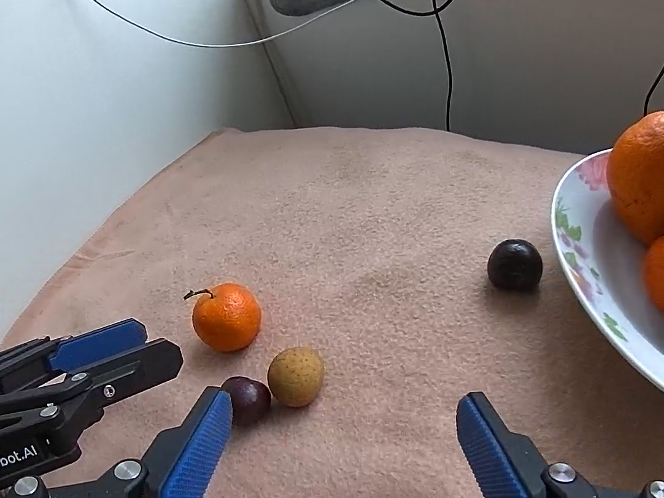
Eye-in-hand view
left or right: which way does the small tan round fruit @ (295,376) go to reach the white floral plate @ (602,256)?
right
In the image, is the white floral plate @ (602,256) down or up with respect to the small tan round fruit @ (295,376)?
up
In the robot's view, is the small tan round fruit @ (295,376) narrower than 5.6 centimetres? Answer yes or no.
yes
